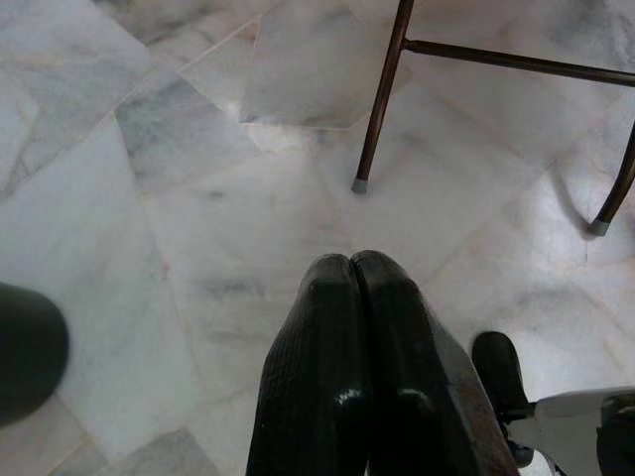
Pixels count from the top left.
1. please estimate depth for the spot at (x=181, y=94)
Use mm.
770 millimetres
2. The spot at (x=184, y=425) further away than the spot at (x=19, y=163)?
no
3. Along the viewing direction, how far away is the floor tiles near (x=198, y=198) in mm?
720 millimetres
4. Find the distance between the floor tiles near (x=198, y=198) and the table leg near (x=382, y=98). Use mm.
358 millimetres
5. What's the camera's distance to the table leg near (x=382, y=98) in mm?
627 millimetres
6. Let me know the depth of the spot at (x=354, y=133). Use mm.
734 millimetres
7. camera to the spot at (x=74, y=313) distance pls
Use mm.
688 millimetres
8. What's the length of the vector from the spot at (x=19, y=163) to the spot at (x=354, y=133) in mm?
632 millimetres
